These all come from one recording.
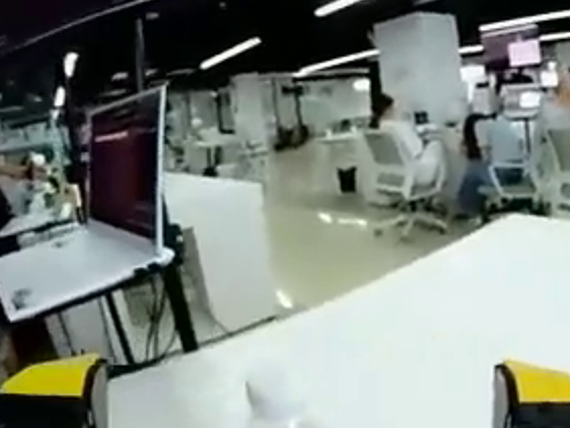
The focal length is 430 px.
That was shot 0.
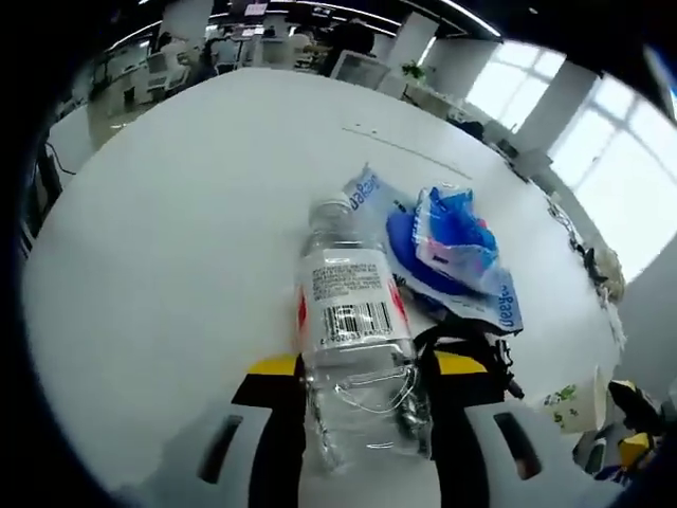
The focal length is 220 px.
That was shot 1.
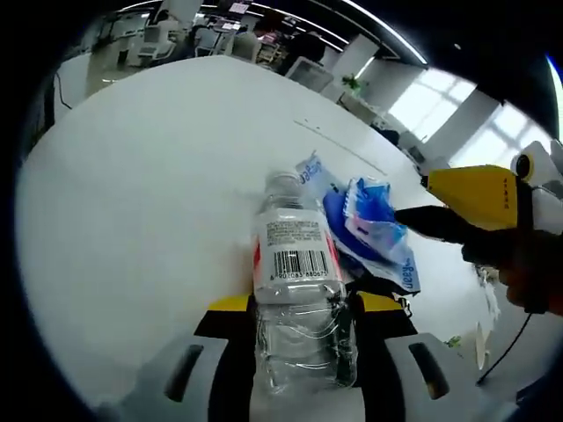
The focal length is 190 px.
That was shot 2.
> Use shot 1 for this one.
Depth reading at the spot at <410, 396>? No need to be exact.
0.1 metres.
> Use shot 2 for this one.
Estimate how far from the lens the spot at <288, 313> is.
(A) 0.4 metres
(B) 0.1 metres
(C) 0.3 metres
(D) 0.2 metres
B
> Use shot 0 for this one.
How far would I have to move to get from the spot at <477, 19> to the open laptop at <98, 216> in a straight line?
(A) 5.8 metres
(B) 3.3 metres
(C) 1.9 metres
A
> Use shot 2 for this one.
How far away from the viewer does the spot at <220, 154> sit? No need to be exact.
0.2 metres.
